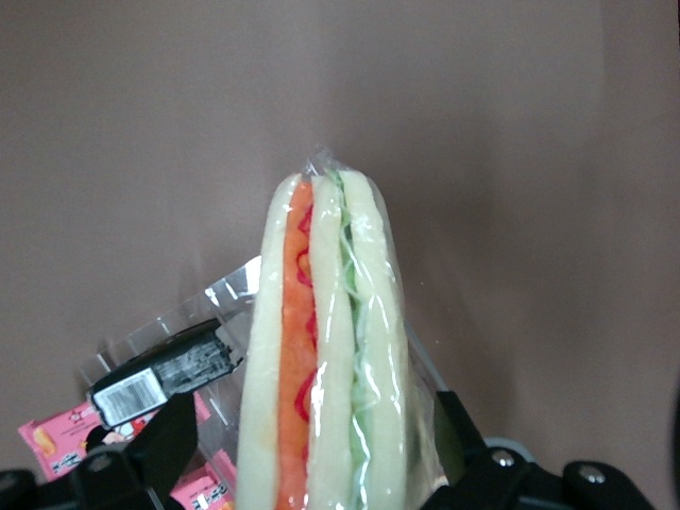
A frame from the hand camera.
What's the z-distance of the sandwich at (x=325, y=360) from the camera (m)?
0.135 m
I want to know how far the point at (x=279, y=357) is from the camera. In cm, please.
14.0 cm
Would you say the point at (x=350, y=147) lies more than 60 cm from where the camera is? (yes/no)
No
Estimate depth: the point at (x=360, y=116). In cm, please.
34.3 cm
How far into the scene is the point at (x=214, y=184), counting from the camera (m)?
0.346 m
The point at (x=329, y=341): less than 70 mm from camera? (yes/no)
No
